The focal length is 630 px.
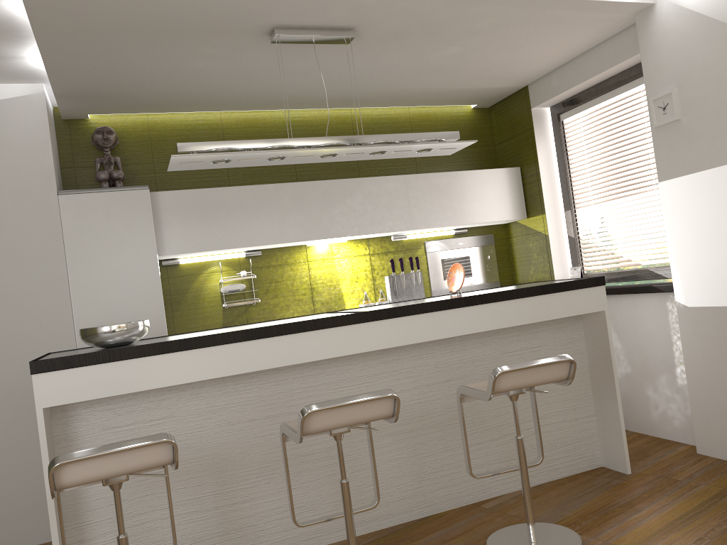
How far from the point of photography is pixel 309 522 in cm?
267

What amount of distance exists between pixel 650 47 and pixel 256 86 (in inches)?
96.7

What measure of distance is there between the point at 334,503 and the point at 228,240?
6.48 ft

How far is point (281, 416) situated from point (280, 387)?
15cm

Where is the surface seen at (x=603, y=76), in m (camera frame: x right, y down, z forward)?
(1.67, -1.36, 4.38)

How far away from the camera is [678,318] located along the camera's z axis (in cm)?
378

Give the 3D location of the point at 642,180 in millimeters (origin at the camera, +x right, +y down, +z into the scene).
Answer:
(1911, -629, 4307)

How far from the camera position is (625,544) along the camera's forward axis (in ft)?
8.95

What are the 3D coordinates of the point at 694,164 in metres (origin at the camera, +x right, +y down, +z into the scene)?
(1.87, -0.61, 3.55)

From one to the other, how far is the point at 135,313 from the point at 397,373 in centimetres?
176

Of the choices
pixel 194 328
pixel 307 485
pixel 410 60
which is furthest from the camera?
pixel 194 328

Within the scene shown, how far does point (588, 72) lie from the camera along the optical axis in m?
4.39

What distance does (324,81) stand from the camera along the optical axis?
4265 millimetres

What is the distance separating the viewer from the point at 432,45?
3.87m

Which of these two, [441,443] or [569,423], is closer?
[441,443]

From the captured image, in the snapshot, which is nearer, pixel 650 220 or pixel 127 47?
pixel 127 47

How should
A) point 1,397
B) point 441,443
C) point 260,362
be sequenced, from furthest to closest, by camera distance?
point 1,397 → point 441,443 → point 260,362

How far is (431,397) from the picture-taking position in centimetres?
340

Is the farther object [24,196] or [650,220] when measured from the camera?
[650,220]

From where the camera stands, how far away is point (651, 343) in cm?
415

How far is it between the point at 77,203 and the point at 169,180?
2.58 feet

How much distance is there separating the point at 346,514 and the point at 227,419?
31.5 inches

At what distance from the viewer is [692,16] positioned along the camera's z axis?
136 inches
